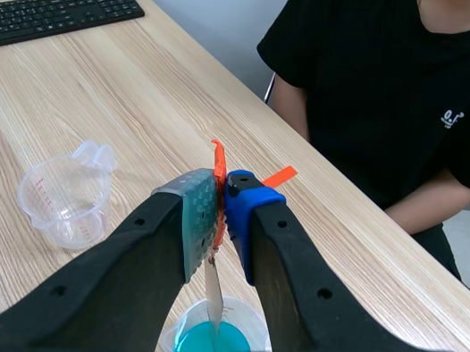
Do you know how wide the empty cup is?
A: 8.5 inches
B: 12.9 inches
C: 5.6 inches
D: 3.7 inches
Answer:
D
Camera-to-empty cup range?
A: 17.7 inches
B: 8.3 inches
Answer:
A
